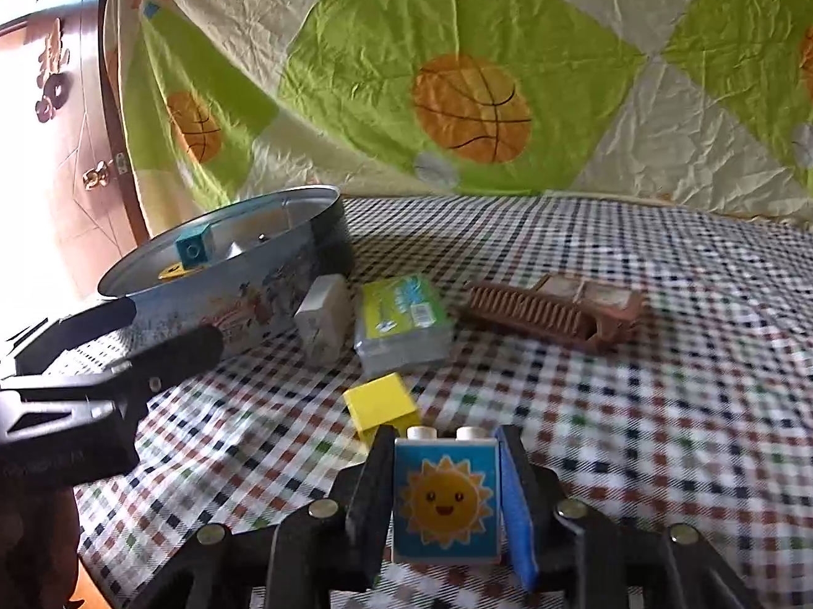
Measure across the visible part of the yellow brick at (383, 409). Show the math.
Real size ≈ 2.5 cm
Edge pixels: (353, 421), (412, 399)
Size in the image = √((412 − 353)² + (421 − 399)²) = 63 px
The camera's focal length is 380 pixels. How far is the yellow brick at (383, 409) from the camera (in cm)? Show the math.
Depth = focal length × real size ÷ size in the image = 380 × 2.5 ÷ 63 = 15.1 cm
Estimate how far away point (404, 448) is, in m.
0.107
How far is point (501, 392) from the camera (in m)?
0.188
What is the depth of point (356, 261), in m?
0.355
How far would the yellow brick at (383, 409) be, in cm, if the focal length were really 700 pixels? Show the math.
Depth = focal length × real size ÷ size in the image = 700 × 2.5 ÷ 63 = 27.8 cm
